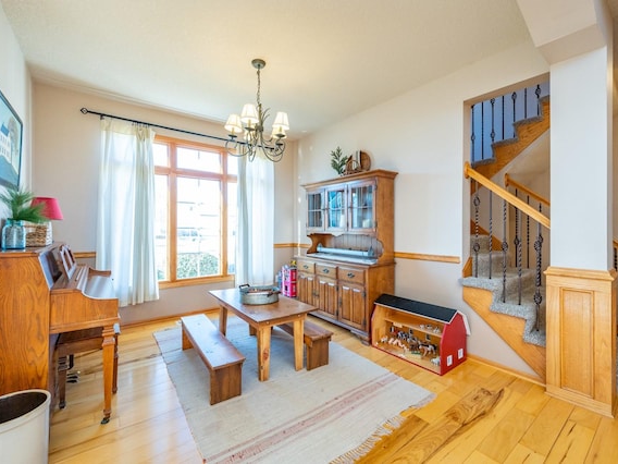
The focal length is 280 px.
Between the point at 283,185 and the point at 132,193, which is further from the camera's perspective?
the point at 283,185

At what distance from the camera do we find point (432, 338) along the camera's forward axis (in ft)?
9.69

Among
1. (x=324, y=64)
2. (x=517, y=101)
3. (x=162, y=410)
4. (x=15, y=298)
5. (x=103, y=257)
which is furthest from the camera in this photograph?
(x=517, y=101)

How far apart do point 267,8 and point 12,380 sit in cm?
284

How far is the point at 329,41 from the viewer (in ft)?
7.93

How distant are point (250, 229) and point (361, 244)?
1.75 meters

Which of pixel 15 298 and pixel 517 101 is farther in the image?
pixel 517 101

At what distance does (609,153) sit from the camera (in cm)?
198

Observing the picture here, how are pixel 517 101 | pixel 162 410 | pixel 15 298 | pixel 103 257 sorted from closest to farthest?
pixel 15 298 < pixel 162 410 < pixel 103 257 < pixel 517 101

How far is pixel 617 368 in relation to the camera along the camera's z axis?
7.38 ft

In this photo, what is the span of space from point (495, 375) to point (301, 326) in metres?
1.73

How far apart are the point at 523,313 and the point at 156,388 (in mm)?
3097

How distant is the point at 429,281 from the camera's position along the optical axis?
3.09 m

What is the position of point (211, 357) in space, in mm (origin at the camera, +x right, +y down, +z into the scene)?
(-742, 958, 2148)

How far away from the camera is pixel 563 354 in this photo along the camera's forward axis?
2.09 metres

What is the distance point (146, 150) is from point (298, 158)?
2440 mm

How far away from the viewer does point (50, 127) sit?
3.19 metres

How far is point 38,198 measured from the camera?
2.34 metres

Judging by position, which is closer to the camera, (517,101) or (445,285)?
(445,285)

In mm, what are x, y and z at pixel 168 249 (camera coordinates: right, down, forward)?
(-1989, 255, 3977)

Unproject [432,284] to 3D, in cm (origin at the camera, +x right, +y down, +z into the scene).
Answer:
(133, 57, 306)

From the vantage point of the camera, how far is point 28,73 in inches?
113

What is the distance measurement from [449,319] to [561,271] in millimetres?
908
